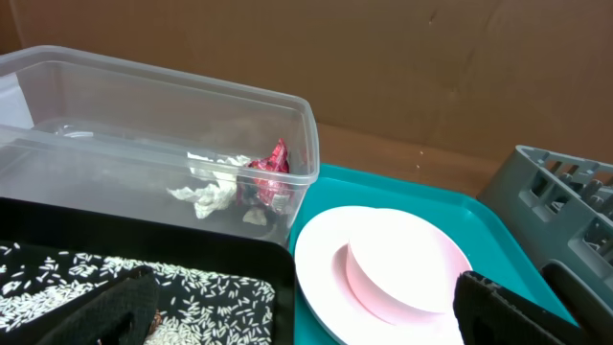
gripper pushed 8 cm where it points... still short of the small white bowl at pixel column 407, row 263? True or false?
true

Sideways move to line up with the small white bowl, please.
The lateral move that lines the hand up with the small white bowl is 9.3 cm right.

